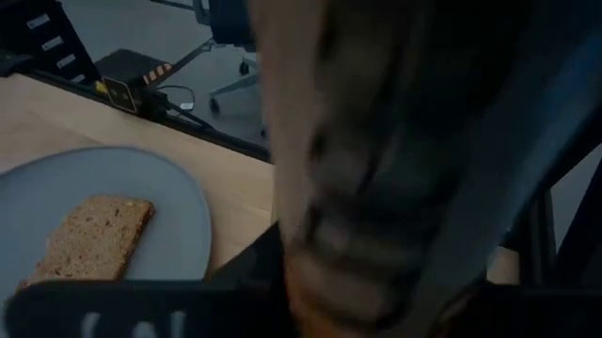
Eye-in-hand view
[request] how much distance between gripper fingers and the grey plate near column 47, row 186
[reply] I'd put it at 34.7 centimeters.
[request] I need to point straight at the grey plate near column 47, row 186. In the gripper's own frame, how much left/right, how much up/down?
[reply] It's 27.9 centimeters left and 6.7 centimeters down in the gripper's frame.
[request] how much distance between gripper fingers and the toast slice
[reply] I'd put it at 25.9 centimeters.
